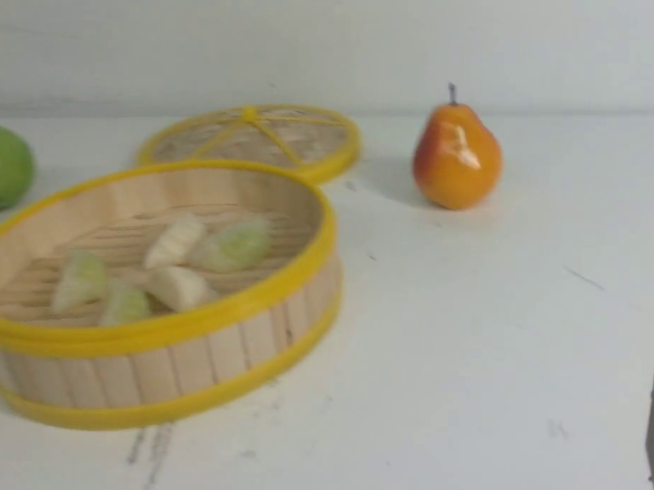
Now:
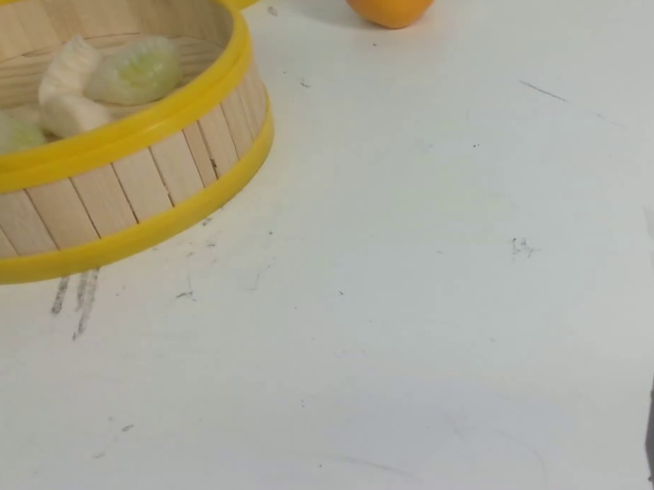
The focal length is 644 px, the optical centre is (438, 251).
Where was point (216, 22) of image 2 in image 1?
[303, 204]
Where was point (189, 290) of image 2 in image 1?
[252, 453]
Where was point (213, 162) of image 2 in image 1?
[288, 333]
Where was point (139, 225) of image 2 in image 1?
[217, 386]
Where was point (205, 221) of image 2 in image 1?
[273, 384]
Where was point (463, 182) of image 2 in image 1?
[509, 366]
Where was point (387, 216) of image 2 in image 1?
[436, 394]
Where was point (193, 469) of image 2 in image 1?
out of view
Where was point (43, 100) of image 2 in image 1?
[149, 265]
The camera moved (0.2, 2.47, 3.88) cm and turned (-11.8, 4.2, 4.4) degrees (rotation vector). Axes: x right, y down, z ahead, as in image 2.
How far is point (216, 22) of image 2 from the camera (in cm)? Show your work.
Same point in image 1: (303, 204)
Lens distortion: small
Corrected for the turn = (303, 204) rotated by (11.8, -4.2, -4.4) degrees = (238, 78)
Parallax in y = 78 - 22 = 56 px
Pixels from centre = 78 - 251 = -173 px
Depth = (focal length * move down - pixels from centre * move ahead) / parallax = (644 * 2.47 - (-173) * 3.88) / 56 = (1590.68 - (-671.24)) / 56 = 2261.92 / 56 = 40.4 cm
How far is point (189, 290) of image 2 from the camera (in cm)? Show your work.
Same point in image 1: (252, 453)
Lens distortion: small
Corrected for the turn = (252, 453) rotated by (11.8, -4.2, -4.4) degrees = (220, 332)
Parallax in y = 332 - 290 = 42 px
Pixels from centre = 332 - 251 = 81 px
Depth = (focal length * move down - pixels from centre * move ahead) / parallax = (644 * 2.47 - 81 * 3.88) / 42 = (1590.68 - 314.28) / 42 = 1276.4 / 42 = 30.4 cm
